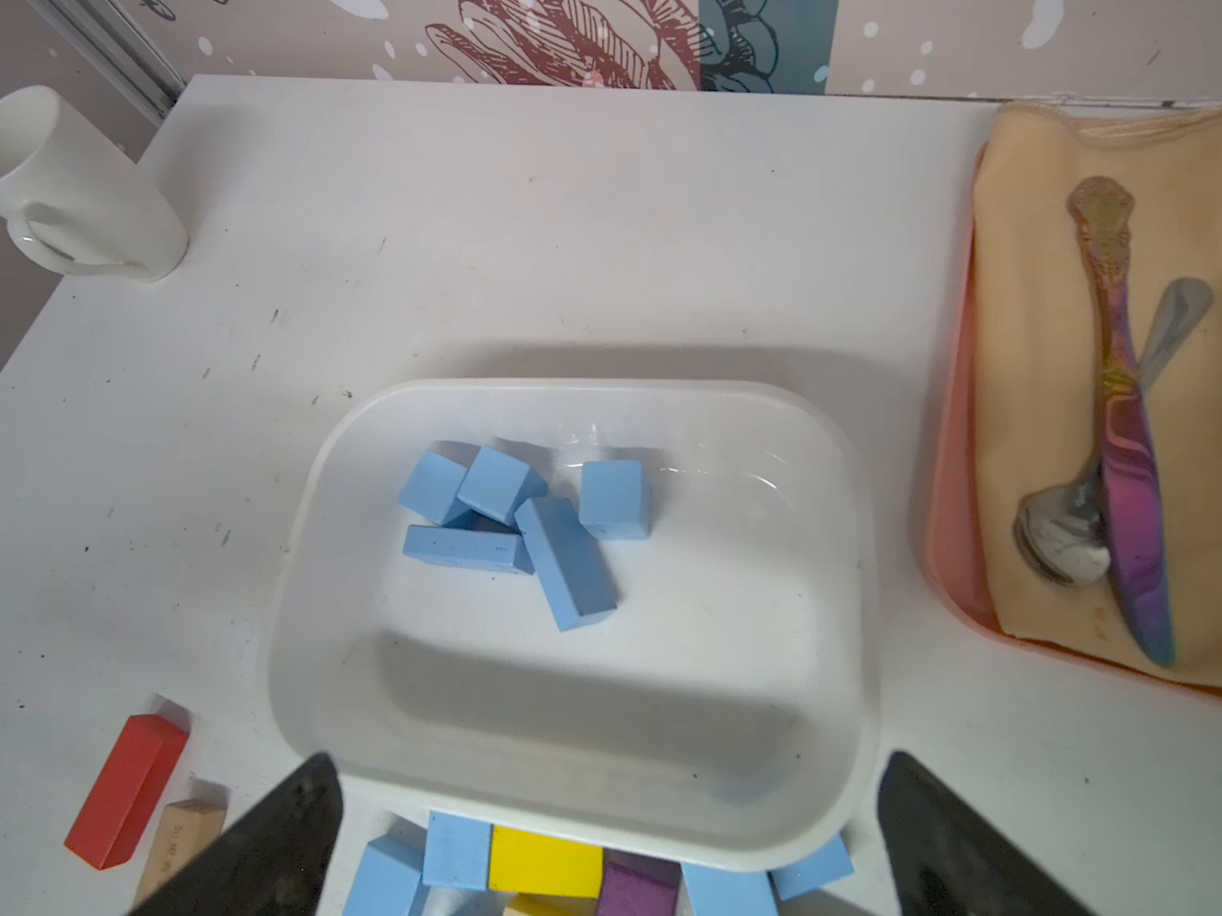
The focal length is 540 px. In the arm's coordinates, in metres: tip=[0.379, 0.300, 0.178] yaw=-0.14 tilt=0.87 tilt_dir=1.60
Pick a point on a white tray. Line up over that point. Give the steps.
White tray: pixel (675, 730)
Where the gripper would land: (680, 740)
Offset right in the image ~ -0.003 m
Offset up in the image ~ 0.004 m
Image right, in the arm's axes = (cos(yaw), sin(yaw)) = (cos(-0.14), sin(-0.14)) = (0.990, -0.140)
Image up, in the arm's axes = (-sin(yaw), cos(yaw)) = (0.140, 0.990)
Move = offset right * image right + offset up * image up = -0.003 * (0.990, -0.140) + 0.004 * (0.140, 0.990) = (-0.002, 0.004) m
Goal = tip + move = (0.379, 0.300) + (-0.002, 0.004) = (0.377, 0.304) m
Length of the move = sqrt((-0.002)**2 + 0.004**2) = 0.004 m
Lined up before moving (within 0.02 m)? 0.004 < 0.02, so yes
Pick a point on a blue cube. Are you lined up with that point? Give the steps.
Blue cube: pixel (616, 487)
Where the gripper would land: (680, 740)
Offset right in the image ~ -0.024 m
Offset up in the image ~ 0.103 m
Image right, in the arm's axes = (cos(yaw), sin(yaw)) = (cos(-0.14), sin(-0.14)) = (0.990, -0.140)
Image up, in the arm's axes = (-sin(yaw), cos(yaw)) = (0.140, 0.990)
Move = offset right * image right + offset up * image up = -0.024 * (0.990, -0.140) + 0.103 * (0.140, 0.990) = (-0.009, 0.105) m
Goal = tip + move = (0.379, 0.300) + (-0.009, 0.105) = (0.370, 0.405) m
Length of the move = sqrt((-0.009)**2 + 0.105**2) = 0.105 m
Lined up (within 0.02 m)? 0.105 >= 0.02, so no
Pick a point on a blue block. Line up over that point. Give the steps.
Blue block: pixel (563, 550)
Where the gripper would land: (680, 740)
Offset right in the image ~ -0.051 m
Offset up in the image ~ 0.077 m
Image right, in the arm's axes = (cos(yaw), sin(yaw)) = (cos(-0.14), sin(-0.14)) = (0.990, -0.140)
Image up, in the arm's axes = (-sin(yaw), cos(yaw)) = (0.140, 0.990)
Move = offset right * image right + offset up * image up = -0.051 * (0.990, -0.140) + 0.077 * (0.140, 0.990) = (-0.040, 0.083) m
Goal = tip + move = (0.379, 0.300) + (-0.040, 0.083) = (0.339, 0.383) m
Length of the move = sqrt((-0.040)**2 + 0.083**2) = 0.092 m
Lined up before moving (within 0.02 m)? 0.092 >= 0.02, so no
